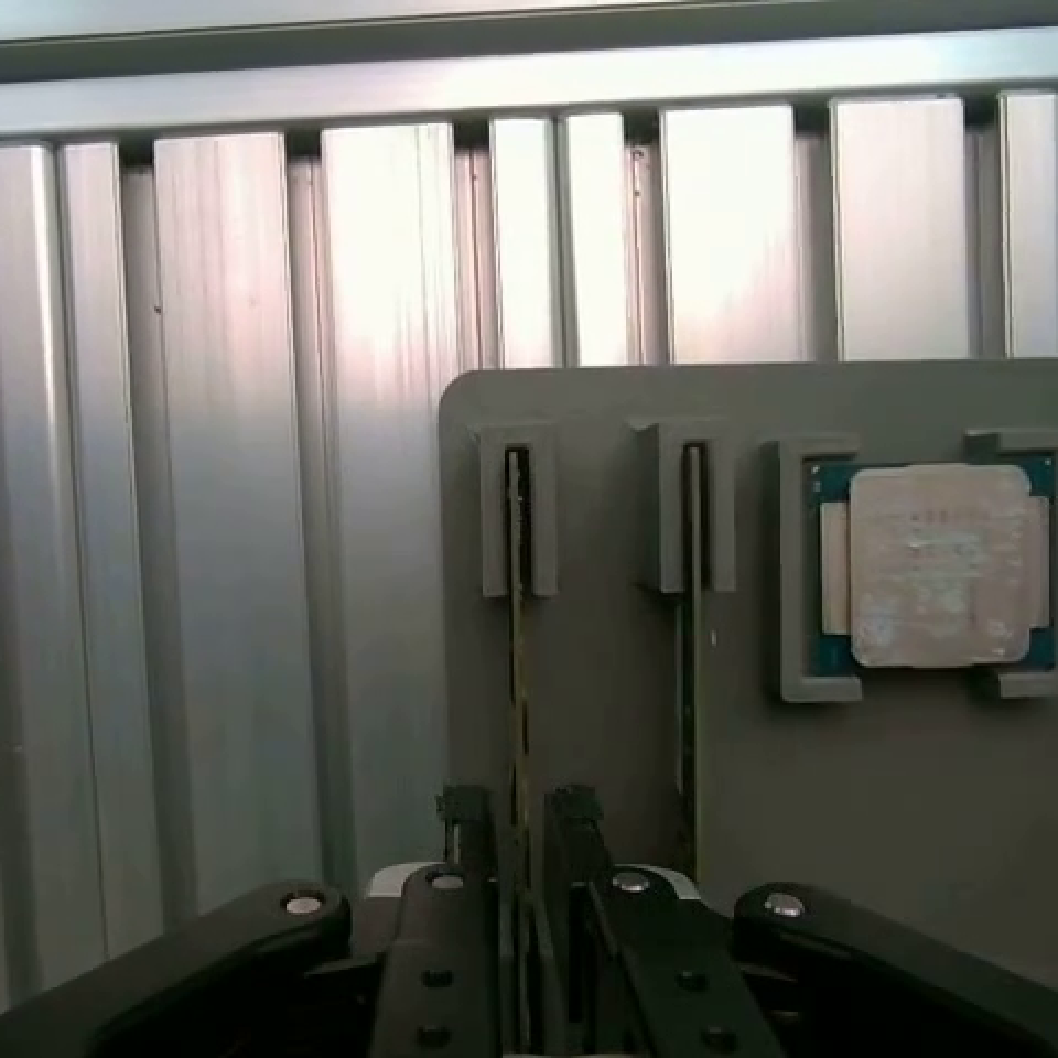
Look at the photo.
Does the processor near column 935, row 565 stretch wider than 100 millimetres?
No.
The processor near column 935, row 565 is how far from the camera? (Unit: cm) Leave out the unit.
18.3
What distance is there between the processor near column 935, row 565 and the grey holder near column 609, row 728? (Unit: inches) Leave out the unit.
3.1
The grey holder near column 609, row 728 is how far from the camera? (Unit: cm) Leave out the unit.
19.9
